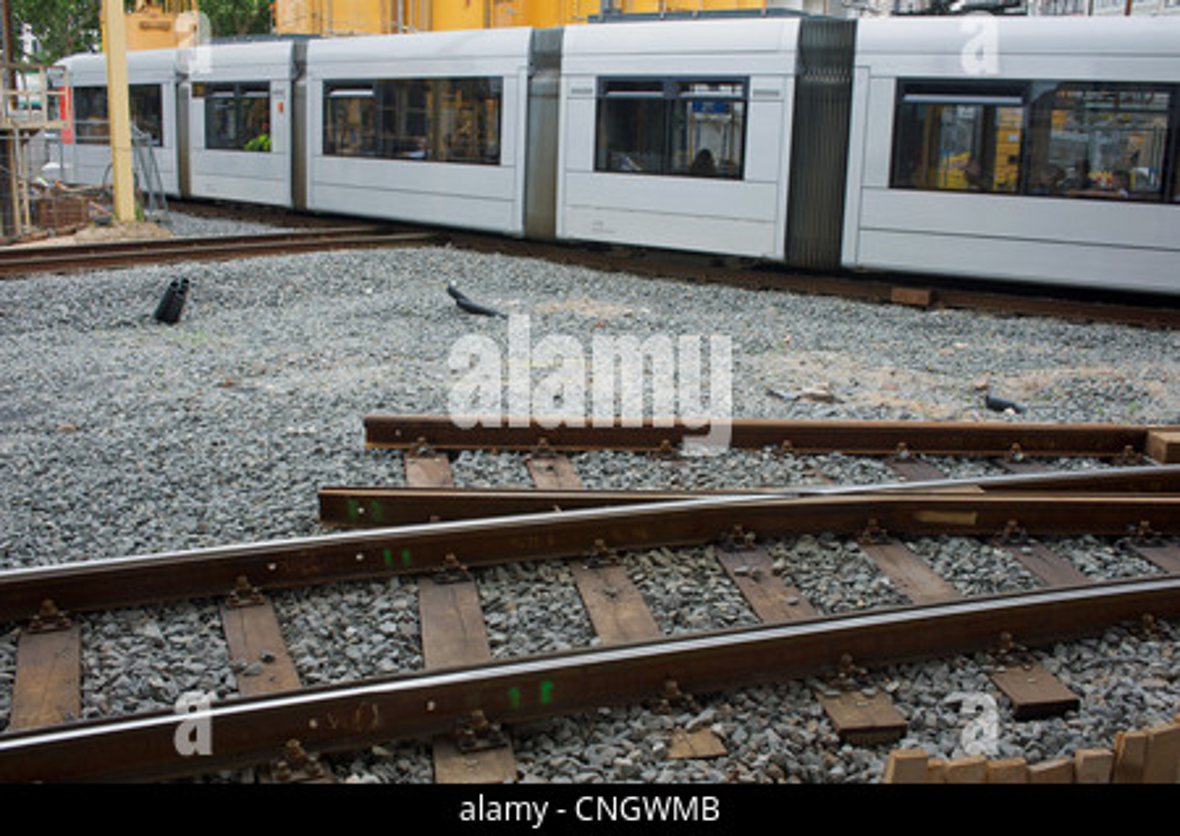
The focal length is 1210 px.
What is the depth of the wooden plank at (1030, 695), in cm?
448.4
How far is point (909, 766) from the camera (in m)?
3.35
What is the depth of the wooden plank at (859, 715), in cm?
425.4
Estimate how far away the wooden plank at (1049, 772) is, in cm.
342.8
